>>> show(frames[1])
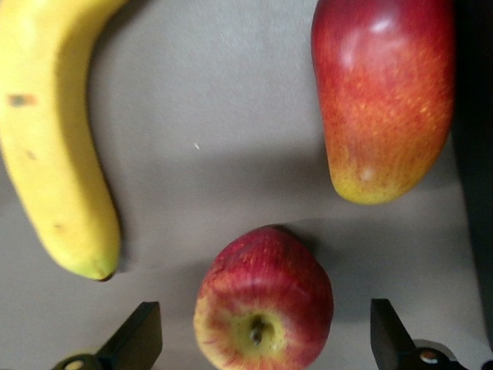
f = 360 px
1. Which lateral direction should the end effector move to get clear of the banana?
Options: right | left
right
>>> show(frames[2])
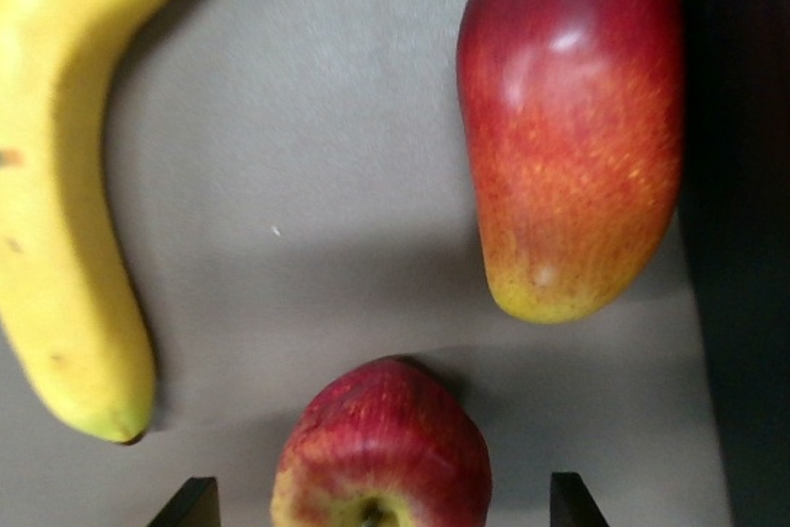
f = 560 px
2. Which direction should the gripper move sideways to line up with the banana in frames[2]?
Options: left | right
left
